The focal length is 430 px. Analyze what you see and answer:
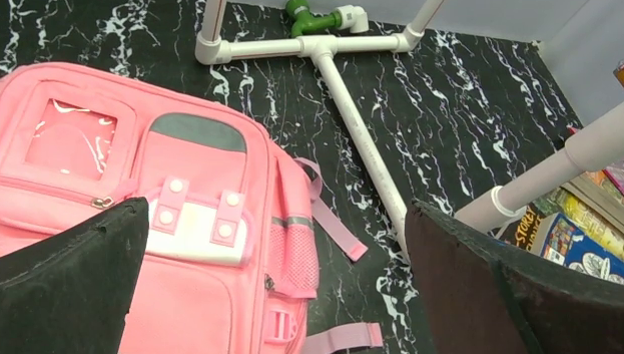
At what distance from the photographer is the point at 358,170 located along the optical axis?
0.62 metres

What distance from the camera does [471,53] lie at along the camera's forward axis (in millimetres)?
874

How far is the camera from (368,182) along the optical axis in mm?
620

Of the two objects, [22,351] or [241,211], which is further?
[241,211]

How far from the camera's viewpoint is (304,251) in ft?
1.57

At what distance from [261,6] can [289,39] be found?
0.376 ft

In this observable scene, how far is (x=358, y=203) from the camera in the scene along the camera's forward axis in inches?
23.47

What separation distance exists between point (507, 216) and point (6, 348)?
0.43m

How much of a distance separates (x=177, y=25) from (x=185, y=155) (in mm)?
302

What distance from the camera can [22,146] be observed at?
37.4cm

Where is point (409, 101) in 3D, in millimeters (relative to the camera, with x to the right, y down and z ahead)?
(162, -127, 736)

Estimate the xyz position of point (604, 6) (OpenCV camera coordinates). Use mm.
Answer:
(580, -339, 878)

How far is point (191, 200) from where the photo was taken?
1.404 feet

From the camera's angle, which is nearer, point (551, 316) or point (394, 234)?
point (551, 316)

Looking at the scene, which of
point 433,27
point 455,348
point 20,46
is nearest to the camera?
point 455,348

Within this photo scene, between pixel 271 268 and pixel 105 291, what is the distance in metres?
0.36

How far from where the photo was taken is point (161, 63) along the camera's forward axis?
603 mm

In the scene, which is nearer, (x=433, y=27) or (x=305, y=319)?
(x=305, y=319)

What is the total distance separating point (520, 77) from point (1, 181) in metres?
0.89

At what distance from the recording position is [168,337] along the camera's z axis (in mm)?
361

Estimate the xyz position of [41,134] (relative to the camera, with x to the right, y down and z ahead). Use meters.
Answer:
(-0.257, -0.040, 0.390)

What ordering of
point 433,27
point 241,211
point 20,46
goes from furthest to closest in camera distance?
1. point 433,27
2. point 20,46
3. point 241,211

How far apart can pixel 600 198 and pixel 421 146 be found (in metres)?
0.29
